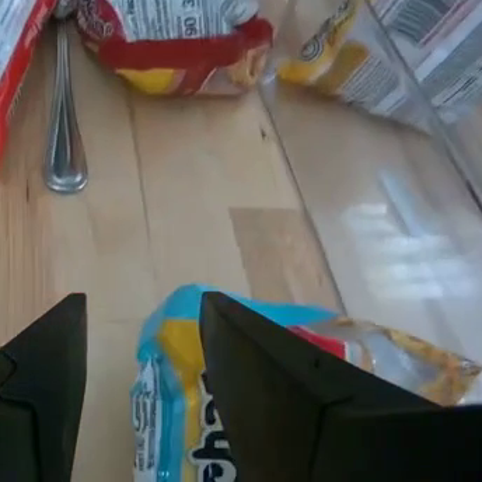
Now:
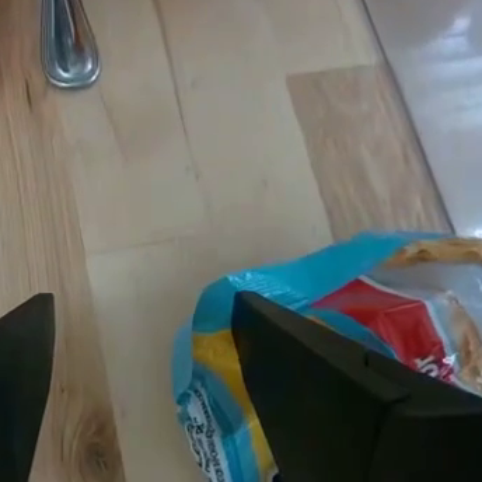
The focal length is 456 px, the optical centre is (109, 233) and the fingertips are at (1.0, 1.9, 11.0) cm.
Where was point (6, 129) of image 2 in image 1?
[5, 215]
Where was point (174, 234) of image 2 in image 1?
[130, 318]
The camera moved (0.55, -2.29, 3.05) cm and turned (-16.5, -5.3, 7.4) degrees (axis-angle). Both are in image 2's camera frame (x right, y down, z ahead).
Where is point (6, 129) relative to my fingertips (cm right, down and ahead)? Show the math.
Same point in image 1: (5, 215)
Lens distortion: small
Corrected for the turn = (5, 215) rotated by (16.5, 5.3, -7.4) degrees = (34, 92)
Parallax in y = 92 − 129 = -37 px
Pixels from centre = 92 − 233 = -141 px
Depth = (focal length × move down − pixels from centre × move ahead) ÷ parallax = (456 × (-2.29) − (-141) × 3.05) ÷ (-37) = (-1044.24 − (-430.05)) ÷ (-37) = -614.19 ÷ (-37) = 16.6 cm
Right of the camera = (x − centre x) × depth ÷ focal length = (6 − 109) × 16.6 ÷ 456 = -3.7 cm
Down from the camera = (y − centre y) × depth ÷ focal length = (129 − 233) × 16.6 ÷ 456 = -3.8 cm
Offset = (right, down, depth) − fingertips = (-3.7, -3.8, 16.6) − (1.0, 1.9, 11.0) = (-4.7, -5.7, 5.6) cm
If I closed now, would that point be between the fingertips? no
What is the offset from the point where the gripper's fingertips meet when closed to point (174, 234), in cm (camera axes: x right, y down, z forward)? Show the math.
Same point in image 1: (130, 318)
Lens distortion: small
Corrected for the turn = (130, 318) rotated by (16.5, 5.3, -7.4) degrees = (175, 180)
Parallax in y = 180 − 234 = -54 px
Pixels from centre = 180 − 233 = -53 px
Depth = (focal length × move down − pixels from centre × move ahead) ÷ parallax = (456 × (-2.29) − (-53) × 3.05) ÷ (-54) = (-1044.24 − (-161.65)) ÷ (-54) = -882.59 ÷ (-54) = 16.3 cm
Right of the camera = (x − centre x) × depth ÷ focal length = (174 − 109) × 16.3 ÷ 456 = 2.3 cm
Down from the camera = (y − centre y) × depth ÷ focal length = (234 − 233) × 16.3 ÷ 456 = 0.0 cm
Offset = (right, down, depth) − fingertips = (2.3, 0.0, 16.3) − (1.0, 1.9, 11.0) = (1.3, -1.9, 5.3) cm
If I closed now, would that point be between the fingertips? no
